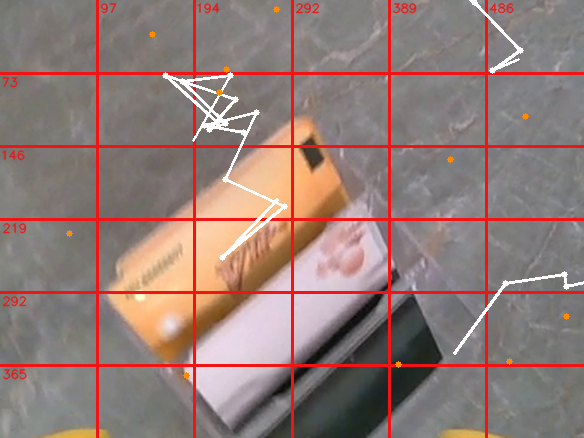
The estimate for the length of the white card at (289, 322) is 3.5 inches.
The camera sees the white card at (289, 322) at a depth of 9.7 inches.
